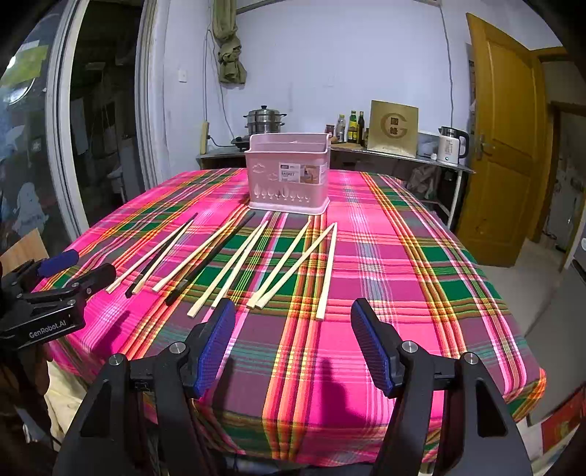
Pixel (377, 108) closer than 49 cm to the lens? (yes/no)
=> no
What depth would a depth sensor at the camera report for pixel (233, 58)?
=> The camera is 128.6 cm from pixel (233, 58).
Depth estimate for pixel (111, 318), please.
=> It's about 17.7 cm away.
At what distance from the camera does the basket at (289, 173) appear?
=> About 37.0 cm.
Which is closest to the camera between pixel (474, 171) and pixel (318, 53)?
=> Pixel (474, 171) is closer to the camera.
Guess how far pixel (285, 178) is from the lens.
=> About 37.7 cm.
